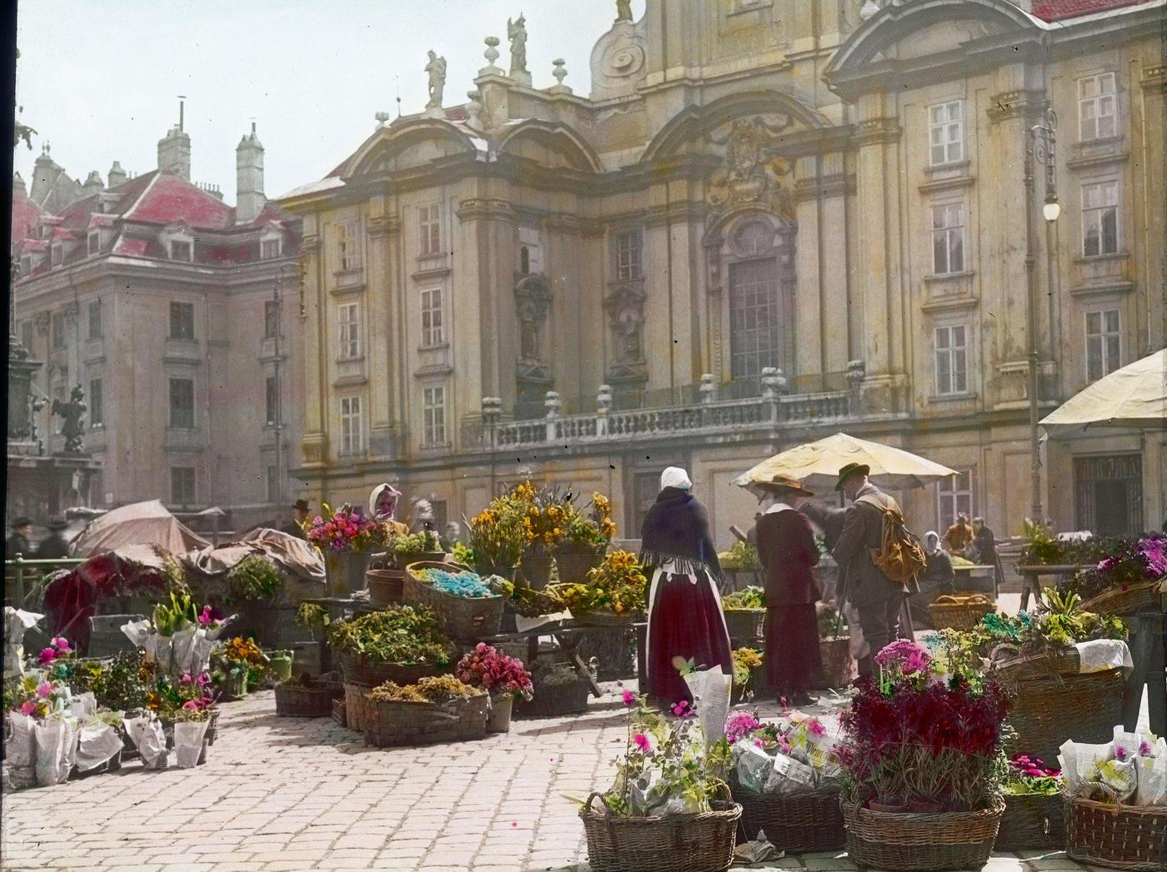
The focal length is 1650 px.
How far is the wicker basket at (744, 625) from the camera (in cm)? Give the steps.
Endpoints: (724, 614), (765, 614)
Actual span ≈ 28.5 cm
Span in the image = 765 - 724 = 41 px
Distance = focal length × actual span / span in the image = 1650 × 28.5 / 41 = 1147.0 cm
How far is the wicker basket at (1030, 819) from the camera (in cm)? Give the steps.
Endpoints: (999, 826), (1065, 826)
Actual span ≈ 25.3 cm
Span in the image = 1065 - 999 = 66 px
Distance = focal length × actual span / span in the image = 1650 × 25.3 / 66 = 632.5 cm
